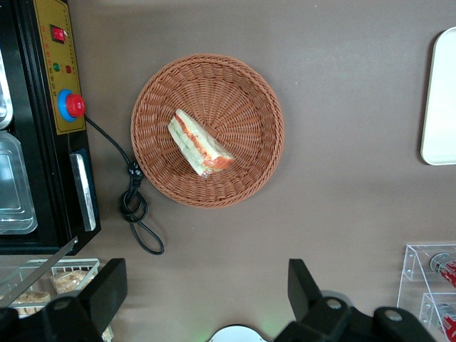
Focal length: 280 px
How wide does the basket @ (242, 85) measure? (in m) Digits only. 0.290
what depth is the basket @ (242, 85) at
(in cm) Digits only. 53.0
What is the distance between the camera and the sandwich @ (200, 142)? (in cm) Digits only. 48.3
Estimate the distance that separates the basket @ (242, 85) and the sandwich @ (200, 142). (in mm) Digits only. 146
